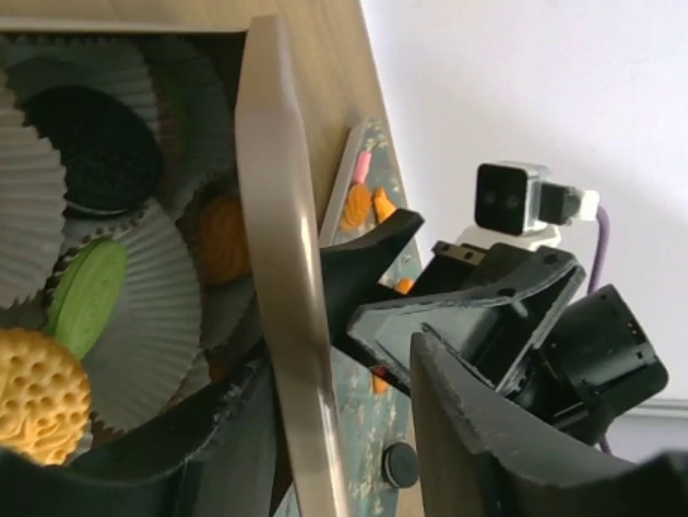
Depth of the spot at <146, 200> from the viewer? I'd say 20.5 cm.
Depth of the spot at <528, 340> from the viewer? I'd say 27.7 cm.
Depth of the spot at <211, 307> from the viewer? I'd say 25.9 cm.
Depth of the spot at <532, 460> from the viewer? I'd say 7.2 cm.
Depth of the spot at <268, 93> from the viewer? I'd say 11.5 cm.
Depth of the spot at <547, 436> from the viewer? I'd say 8.4 cm.
